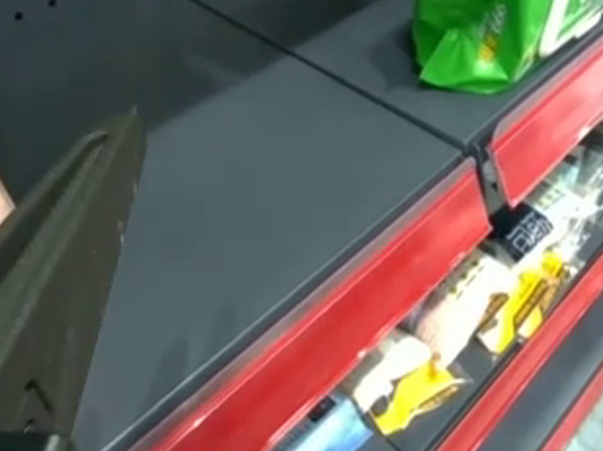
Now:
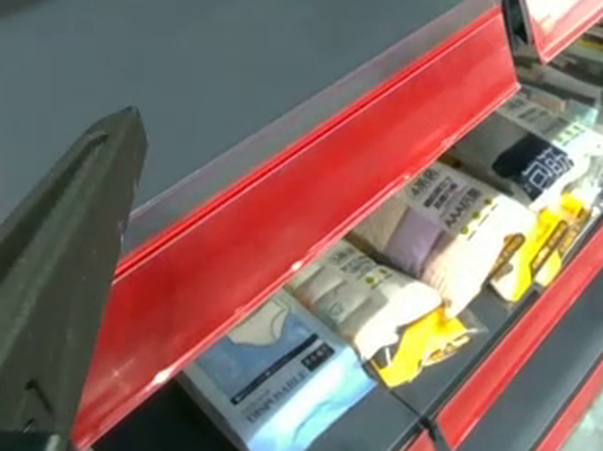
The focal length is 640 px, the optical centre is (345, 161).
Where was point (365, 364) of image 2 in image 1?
[363, 414]
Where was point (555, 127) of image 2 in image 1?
[537, 191]
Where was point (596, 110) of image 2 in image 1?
[576, 169]
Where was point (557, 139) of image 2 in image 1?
[538, 203]
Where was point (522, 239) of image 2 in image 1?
[505, 297]
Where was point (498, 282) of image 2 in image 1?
[484, 335]
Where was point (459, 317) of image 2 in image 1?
[448, 368]
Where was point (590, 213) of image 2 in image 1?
[568, 272]
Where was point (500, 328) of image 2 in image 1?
[486, 377]
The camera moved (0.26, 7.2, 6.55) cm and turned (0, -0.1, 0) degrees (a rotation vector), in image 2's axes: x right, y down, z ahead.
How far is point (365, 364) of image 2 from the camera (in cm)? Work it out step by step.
Match in image 1: (363, 414)
Lens distortion: small
With the camera's turn undone = (363, 414) rotated by (0, 0.1, 0) degrees = (364, 414)
Shift in y = 414 - 364 = 50 px
Pixels from centre = 414 - 161 = 253 px
Depth = (focal length * move down - pixels from centre * move ahead) / shift = (640 * 7.2 - 253 * 6.55) / 50 = (4608 - 1657.15) / 50 = 2950.85 / 50 = 59.0 cm
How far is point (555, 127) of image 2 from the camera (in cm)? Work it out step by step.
Match in image 1: (537, 191)
Lens distortion: small
With the camera's turn undone = (537, 191) rotated by (0, 0.1, 0) degrees = (538, 191)
Shift in y = 191 - 127 = 64 px
Pixels from centre = 191 - 161 = 30 px
Depth = (focal length * move down - pixels from centre * move ahead) / shift = (640 * 7.2 - 30 * 6.55) / 64 = (4608 - 196.5) / 64 = 4411.5 / 64 = 68.9 cm
